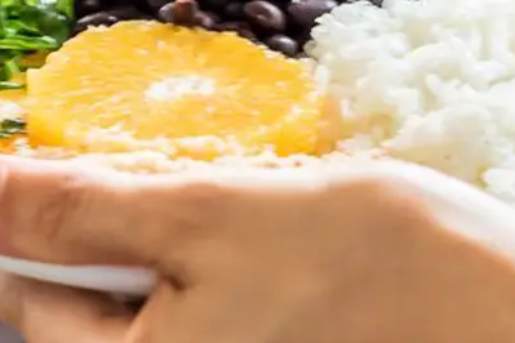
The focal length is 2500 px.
Q: What's the z-distance of the spot at (60,196) from the camera?
A: Estimated at 0.491 metres.
Q: Depth of the orange slice at (173,96) from the viewer?
A: It's roughly 0.564 metres from the lens.
Q: Estimate depth: the food on plate at (265,41).
A: The food on plate at (265,41) sits about 0.598 metres away.
Q: Estimate the camera's range to the spot at (434,252).
A: Its depth is about 0.482 metres.
Q: What's the camera's distance to the spot at (151,244)?
A: I'd say 0.490 metres.
Q: What is the depth value of the spot at (16,16)?
A: That's 0.618 metres.
